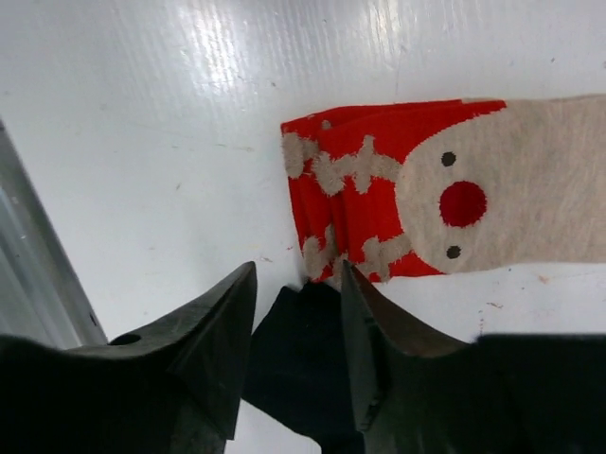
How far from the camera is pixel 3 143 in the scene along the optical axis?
187 millimetres

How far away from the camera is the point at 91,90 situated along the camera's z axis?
0.579ft

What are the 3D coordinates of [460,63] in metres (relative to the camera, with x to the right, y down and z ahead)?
(0.066, -0.071, 0.163)

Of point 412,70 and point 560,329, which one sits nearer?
point 412,70

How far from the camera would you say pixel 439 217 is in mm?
173

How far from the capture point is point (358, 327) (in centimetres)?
8.9

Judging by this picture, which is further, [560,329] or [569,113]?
[560,329]

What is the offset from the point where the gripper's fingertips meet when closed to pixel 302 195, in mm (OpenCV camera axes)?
(1, -32, 23)

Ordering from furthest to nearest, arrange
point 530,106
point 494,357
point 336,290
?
1. point 336,290
2. point 530,106
3. point 494,357

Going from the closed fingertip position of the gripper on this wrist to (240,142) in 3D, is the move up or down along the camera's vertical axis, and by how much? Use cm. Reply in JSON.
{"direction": "up", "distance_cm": 5.9}

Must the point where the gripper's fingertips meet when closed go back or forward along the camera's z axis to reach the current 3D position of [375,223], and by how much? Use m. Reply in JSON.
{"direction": "forward", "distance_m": 0.026}

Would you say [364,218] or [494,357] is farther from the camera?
[364,218]

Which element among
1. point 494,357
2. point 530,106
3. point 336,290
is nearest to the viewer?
point 494,357

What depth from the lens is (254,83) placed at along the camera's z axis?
171 mm

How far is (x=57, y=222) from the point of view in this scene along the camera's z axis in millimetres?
200

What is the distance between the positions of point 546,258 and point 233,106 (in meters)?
0.17

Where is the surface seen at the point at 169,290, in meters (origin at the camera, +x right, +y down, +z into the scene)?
(-0.080, 0.037, 0.209)

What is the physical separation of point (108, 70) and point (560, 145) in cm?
21.0

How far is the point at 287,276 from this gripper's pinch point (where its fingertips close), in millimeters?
54

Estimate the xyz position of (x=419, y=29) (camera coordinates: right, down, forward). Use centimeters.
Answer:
(4.7, -8.5, 16.0)

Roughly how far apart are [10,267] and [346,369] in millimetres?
198

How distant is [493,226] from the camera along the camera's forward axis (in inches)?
6.98

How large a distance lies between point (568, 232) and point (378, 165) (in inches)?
3.98

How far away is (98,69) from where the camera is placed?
0.568 feet

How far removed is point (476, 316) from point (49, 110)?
245mm

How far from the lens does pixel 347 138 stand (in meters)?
0.16

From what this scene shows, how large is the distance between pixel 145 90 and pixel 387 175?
0.12 meters
